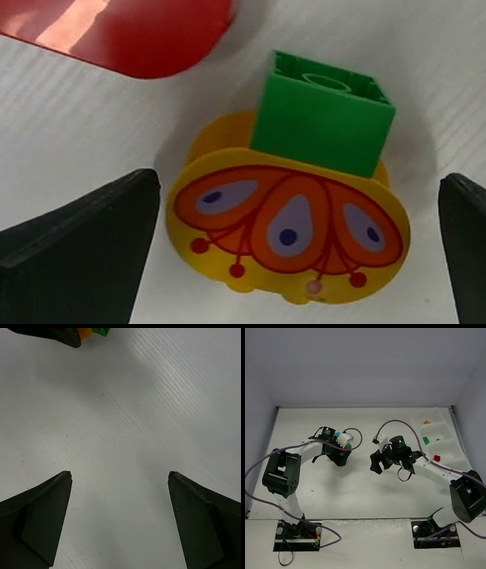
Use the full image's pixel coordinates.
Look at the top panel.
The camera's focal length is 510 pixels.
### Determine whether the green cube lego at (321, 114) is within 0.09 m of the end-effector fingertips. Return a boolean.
true

